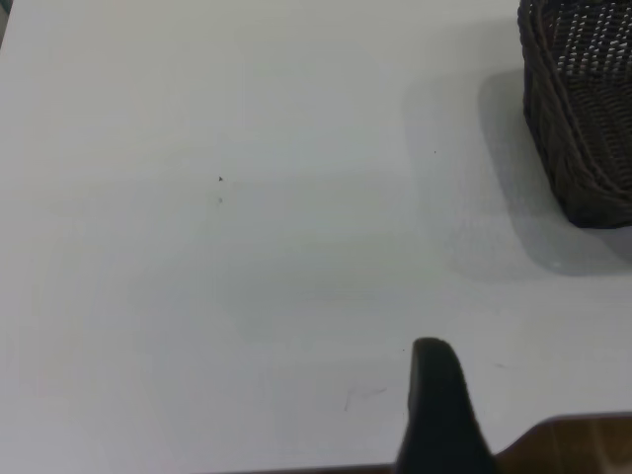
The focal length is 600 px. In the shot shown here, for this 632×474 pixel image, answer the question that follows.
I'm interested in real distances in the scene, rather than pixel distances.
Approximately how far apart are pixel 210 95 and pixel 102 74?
10.5 centimetres

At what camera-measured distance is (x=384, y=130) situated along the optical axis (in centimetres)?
52.2

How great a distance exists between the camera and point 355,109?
1.752ft

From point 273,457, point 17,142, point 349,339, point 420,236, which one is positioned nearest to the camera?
point 273,457

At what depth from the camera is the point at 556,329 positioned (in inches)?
17.13

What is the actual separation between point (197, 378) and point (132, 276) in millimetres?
99

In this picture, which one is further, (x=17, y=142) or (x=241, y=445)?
(x=17, y=142)

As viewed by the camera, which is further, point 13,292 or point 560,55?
point 560,55

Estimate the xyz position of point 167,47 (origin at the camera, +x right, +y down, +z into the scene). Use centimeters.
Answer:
(-14.6, -18.5, 57.2)

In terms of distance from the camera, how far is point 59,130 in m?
0.53

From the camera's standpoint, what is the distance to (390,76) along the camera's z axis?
55.1 cm

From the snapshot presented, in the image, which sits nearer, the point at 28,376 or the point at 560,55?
the point at 28,376

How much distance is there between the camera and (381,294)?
0.45 m

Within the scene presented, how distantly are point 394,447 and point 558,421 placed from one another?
0.11 metres

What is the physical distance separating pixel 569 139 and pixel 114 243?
1.117 feet

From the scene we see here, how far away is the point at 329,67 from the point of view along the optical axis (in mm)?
557

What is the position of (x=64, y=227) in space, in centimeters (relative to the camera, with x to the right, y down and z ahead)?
(-20.6, -1.3, 48.6)

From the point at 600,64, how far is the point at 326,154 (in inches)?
9.46

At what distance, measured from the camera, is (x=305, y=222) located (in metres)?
0.48

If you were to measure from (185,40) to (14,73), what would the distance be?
15.8 centimetres

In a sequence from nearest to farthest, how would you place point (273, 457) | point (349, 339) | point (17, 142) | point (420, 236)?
1. point (273, 457)
2. point (349, 339)
3. point (420, 236)
4. point (17, 142)

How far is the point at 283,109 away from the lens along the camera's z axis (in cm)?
53.6

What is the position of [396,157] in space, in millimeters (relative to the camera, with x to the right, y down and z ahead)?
(62, -73, 509)
